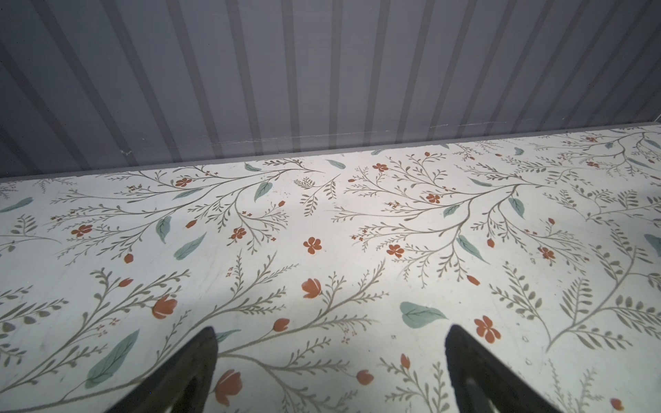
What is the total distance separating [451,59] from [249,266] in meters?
0.359

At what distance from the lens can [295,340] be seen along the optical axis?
154 millimetres

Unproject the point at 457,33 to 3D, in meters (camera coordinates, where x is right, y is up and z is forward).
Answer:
(0.166, 0.212, 0.304)

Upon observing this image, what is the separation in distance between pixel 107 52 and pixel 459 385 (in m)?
0.391

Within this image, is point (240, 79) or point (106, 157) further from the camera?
point (106, 157)

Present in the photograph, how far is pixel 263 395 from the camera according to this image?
13.3 cm

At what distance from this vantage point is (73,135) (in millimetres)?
287

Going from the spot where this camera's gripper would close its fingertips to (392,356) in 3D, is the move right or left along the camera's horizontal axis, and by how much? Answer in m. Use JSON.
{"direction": "right", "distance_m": 0.040}

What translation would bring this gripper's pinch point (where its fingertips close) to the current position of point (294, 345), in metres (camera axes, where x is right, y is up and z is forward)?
(-0.023, -0.034, 0.058)

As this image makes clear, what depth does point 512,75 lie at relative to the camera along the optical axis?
355 mm

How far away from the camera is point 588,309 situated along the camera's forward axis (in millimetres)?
174

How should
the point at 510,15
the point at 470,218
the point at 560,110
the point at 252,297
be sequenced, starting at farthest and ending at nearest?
the point at 560,110 > the point at 510,15 > the point at 470,218 > the point at 252,297

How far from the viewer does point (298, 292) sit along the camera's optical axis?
0.178 metres

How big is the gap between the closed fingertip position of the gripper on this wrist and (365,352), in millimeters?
71

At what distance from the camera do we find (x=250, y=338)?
0.505ft

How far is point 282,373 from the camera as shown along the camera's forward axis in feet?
0.461

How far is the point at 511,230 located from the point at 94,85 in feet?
1.544

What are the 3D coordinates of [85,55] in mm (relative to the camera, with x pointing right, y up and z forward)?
(-258, 148, 244)

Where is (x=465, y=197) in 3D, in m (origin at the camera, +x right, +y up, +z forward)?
(0.153, 0.009, 0.264)

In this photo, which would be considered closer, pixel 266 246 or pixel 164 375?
pixel 164 375

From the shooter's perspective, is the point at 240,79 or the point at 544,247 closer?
the point at 544,247

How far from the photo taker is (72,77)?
253 mm

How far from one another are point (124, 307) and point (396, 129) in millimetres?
377

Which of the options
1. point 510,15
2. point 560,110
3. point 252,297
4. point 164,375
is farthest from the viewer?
point 560,110

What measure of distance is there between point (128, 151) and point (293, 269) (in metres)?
0.295

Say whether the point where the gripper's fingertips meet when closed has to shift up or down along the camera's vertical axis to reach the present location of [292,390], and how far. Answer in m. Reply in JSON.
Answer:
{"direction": "down", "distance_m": 0.049}

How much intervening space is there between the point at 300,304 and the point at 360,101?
0.896 ft
